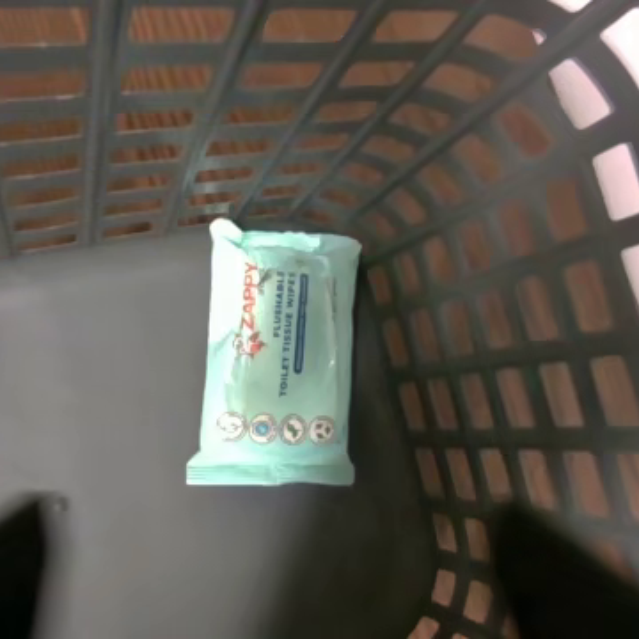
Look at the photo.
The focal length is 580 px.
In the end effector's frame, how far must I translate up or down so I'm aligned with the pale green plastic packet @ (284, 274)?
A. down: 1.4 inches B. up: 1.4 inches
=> A.
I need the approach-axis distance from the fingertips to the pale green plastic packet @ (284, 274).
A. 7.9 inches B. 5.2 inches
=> A.
